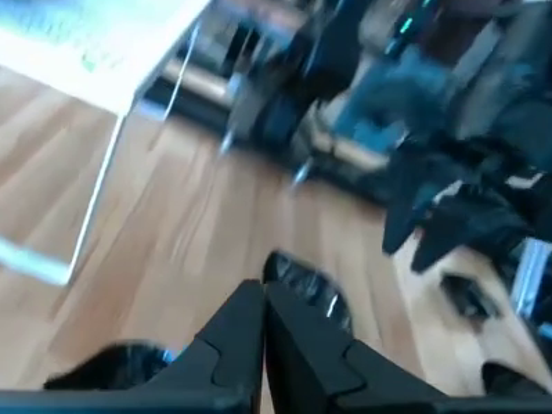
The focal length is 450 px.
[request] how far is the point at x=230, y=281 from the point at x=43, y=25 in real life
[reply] approx. 238 mm
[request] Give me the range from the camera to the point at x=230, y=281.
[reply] approx. 386 mm
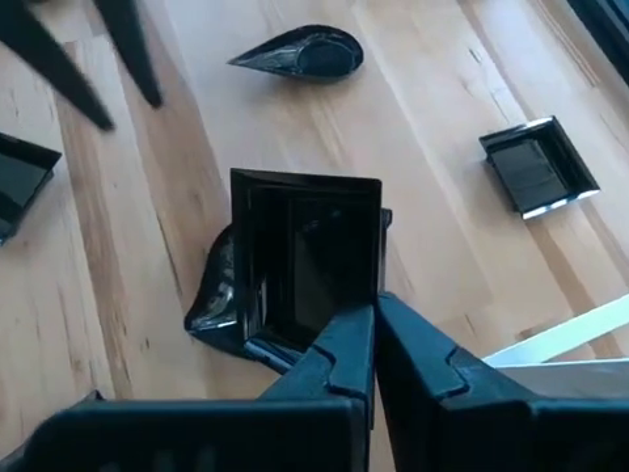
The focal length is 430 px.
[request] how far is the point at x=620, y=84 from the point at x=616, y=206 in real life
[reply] approx. 111 mm
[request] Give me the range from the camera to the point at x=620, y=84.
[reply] approx. 321 mm
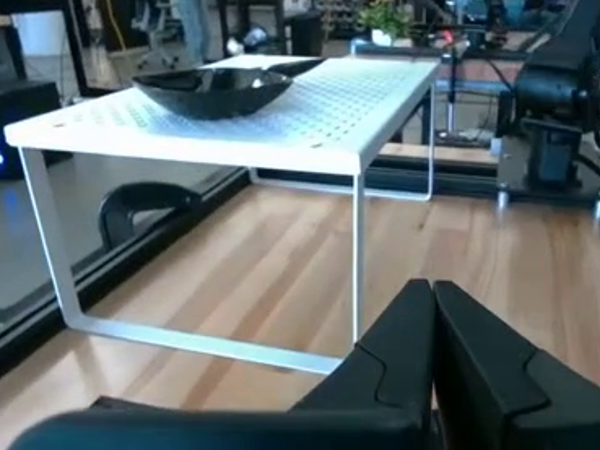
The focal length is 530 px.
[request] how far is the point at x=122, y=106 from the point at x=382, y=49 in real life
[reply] approx. 1440 mm
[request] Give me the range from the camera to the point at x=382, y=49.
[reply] approx. 1698 mm
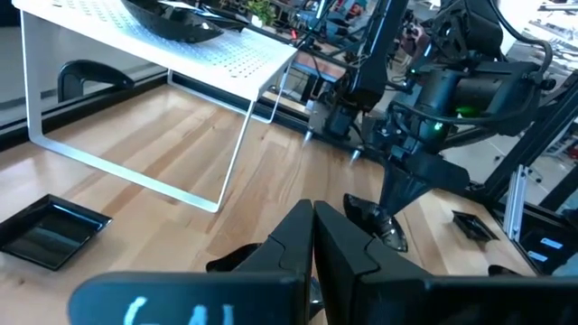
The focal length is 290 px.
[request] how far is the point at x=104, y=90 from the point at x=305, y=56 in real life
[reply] approx. 1290 mm
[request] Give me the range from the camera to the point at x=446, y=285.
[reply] approx. 35 mm
